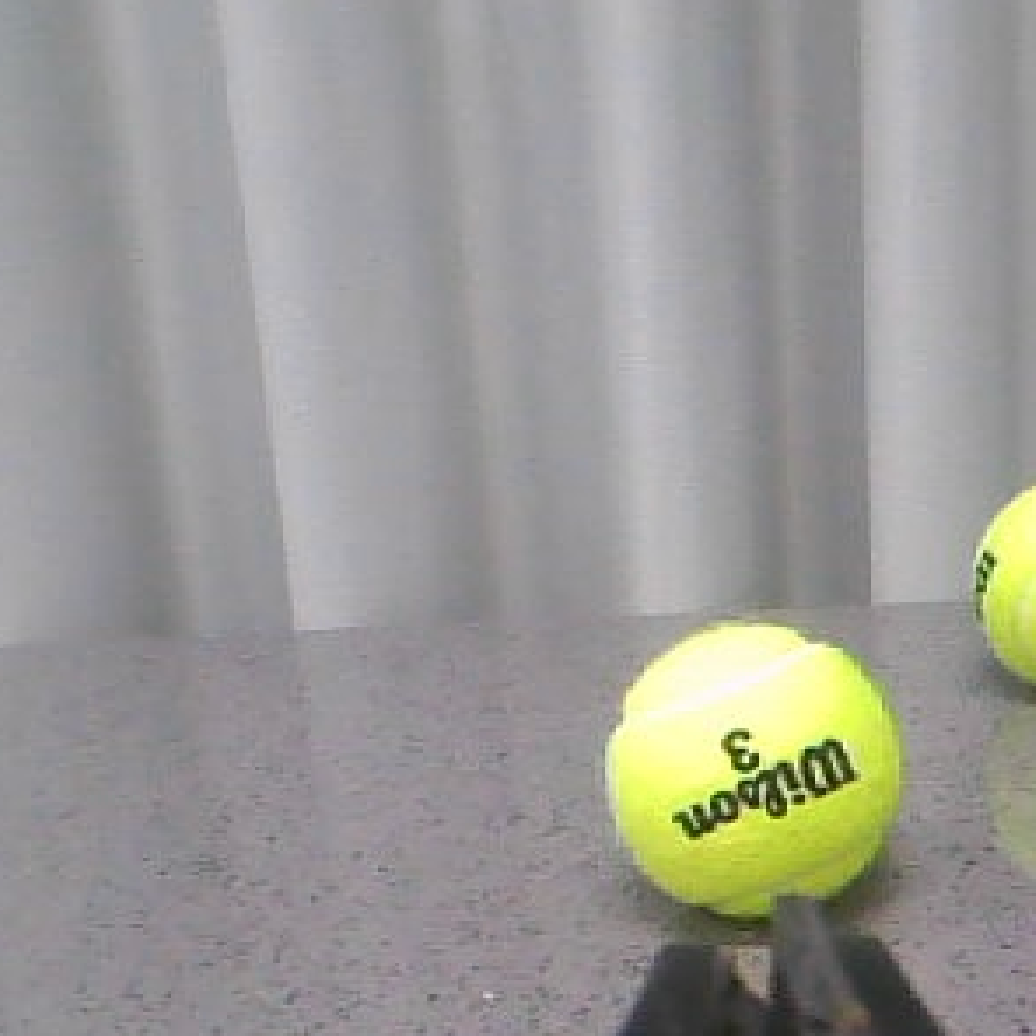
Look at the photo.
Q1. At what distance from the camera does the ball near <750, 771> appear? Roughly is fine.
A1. 37 centimetres

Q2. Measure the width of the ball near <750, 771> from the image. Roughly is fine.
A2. 7 centimetres

